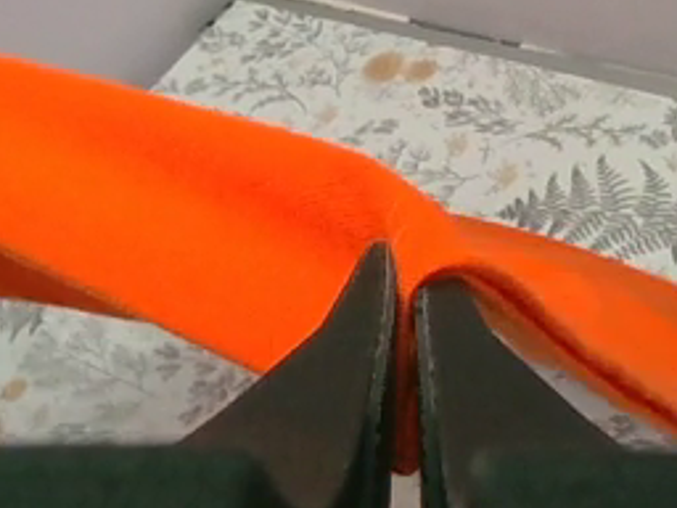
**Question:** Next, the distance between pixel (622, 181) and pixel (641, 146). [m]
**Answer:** around 0.03 m

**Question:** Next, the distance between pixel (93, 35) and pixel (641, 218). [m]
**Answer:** around 0.58 m

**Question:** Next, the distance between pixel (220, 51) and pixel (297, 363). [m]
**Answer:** around 0.96 m

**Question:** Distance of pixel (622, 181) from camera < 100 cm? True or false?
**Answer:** true

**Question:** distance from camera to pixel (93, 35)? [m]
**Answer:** around 1.02 m

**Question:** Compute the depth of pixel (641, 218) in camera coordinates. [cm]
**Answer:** around 70 cm

